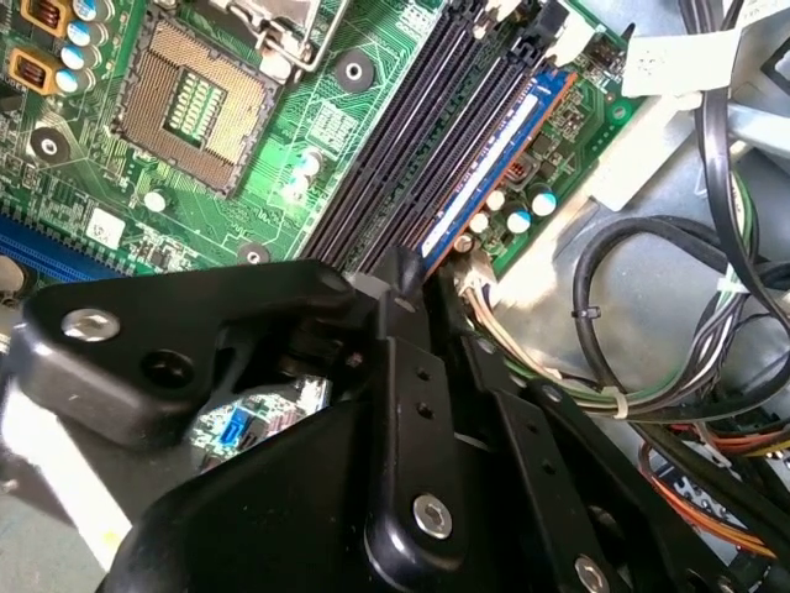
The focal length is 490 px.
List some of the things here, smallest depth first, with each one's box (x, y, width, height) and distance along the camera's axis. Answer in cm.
- blue RAM module: [421, 70, 154, 202]; 12.7 cm
- green motherboard: [0, 0, 438, 274]; 16.2 cm
- orange wire bundle: [672, 425, 118, 32]; 16.3 cm
- blue RAM module: [0, 216, 123, 66]; 17.6 cm
- black cable bundle: [573, 216, 217, 208]; 17.6 cm
- orange wire bundle: [639, 445, 136, 113]; 18.5 cm

